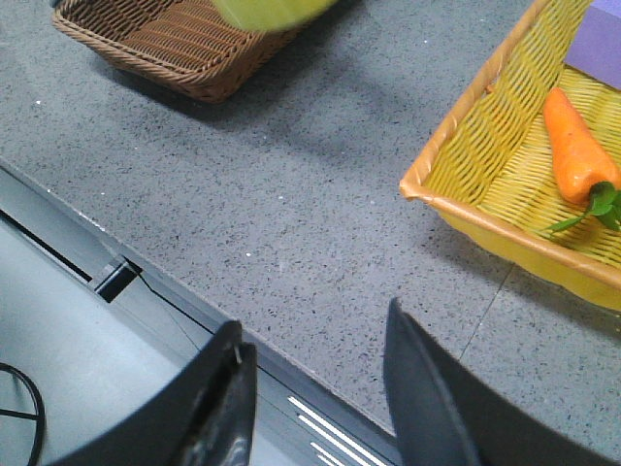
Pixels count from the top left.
Question: In the end effector frame, what up/down move lines me up with the purple box at 594,53, in cm? Roughly is fine. Positive means down.
Answer: -6

Question: Align with the purple box at 594,53: left or right?
Answer: right

Question: What's the approach-axis offset to the purple box at 594,53 from the fingertips, in cm? Roughly is fine.
Answer: 36

Question: L/R offset to the yellow basket at 481,170 from the tips, in cm? Roughly is fine. Count right as positive.
Answer: +13

